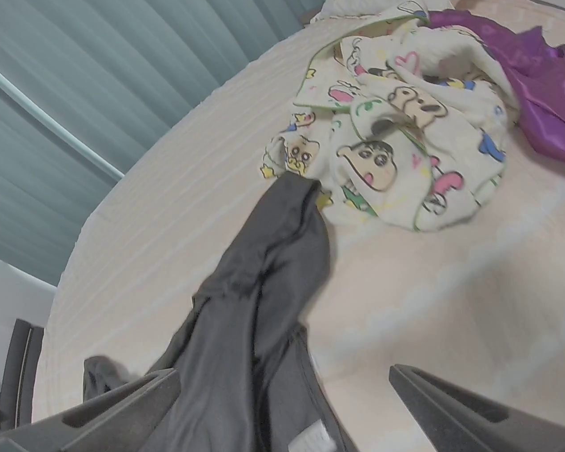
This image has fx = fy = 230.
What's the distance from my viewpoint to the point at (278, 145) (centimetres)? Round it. Maybe 24 centimetres.
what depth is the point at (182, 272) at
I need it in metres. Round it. Roughly 0.30 metres.
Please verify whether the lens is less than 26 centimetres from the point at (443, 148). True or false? True.
